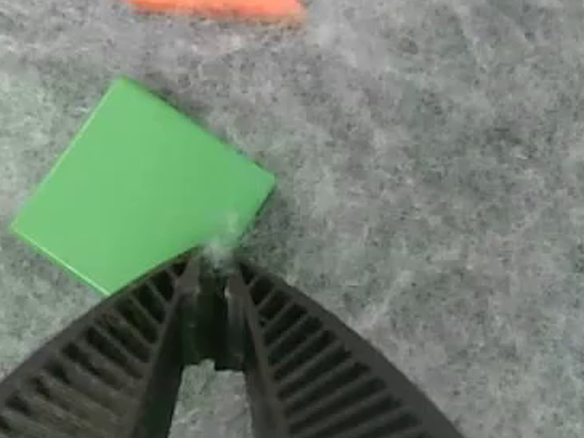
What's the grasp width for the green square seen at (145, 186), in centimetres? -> Around 3.0cm across.
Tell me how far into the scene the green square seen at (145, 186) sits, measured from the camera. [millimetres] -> Around 132mm.
